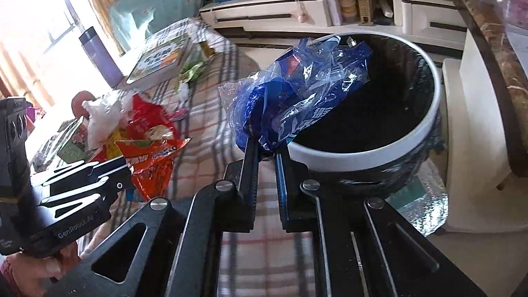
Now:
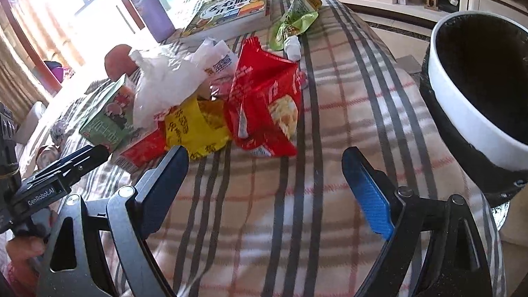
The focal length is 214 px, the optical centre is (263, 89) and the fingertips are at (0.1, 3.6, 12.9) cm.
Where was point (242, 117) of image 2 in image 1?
[131, 138]
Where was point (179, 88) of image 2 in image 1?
[111, 124]
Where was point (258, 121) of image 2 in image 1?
[137, 142]
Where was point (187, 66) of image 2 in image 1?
[114, 110]
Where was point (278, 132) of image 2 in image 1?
[151, 146]
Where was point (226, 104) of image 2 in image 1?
[130, 132]
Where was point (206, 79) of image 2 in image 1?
[123, 117]
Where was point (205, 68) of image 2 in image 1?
[127, 111]
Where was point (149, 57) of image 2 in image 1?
[94, 105]
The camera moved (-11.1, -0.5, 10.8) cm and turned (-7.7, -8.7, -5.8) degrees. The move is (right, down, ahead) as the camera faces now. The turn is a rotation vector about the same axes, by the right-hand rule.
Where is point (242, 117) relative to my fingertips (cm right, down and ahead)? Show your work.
Same point in image 1: (131, 138)
Lens distortion: too large to triangulate
Depth by eye: about 12.6 cm
Right of the camera = (x - centre x) * depth / focal length = (242 - 263) * 12.6 / 214 = -1.2 cm
Down from the camera = (y - centre y) * depth / focal length = (117 - 89) * 12.6 / 214 = 1.6 cm
Offset = (right, down, depth) - fingertips = (-1.2, 1.6, 12.6) - (0.1, 3.6, 12.9) = (-1.3, -2.0, -0.3) cm
Would the fingertips close on that exact spot? no
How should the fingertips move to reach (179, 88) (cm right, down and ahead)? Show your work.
Same point in image 1: (111, 124)
Lens distortion: too large to triangulate
Depth by eye: about 16.6 cm
Right of the camera: about -6.9 cm
Down from the camera: about 0.0 cm
Offset = (right, down, depth) - fingertips = (-6.9, 0.0, 16.6) - (0.1, 3.6, 12.9) = (-7.0, -3.6, 3.7) cm
Would the fingertips close on that exact spot? no
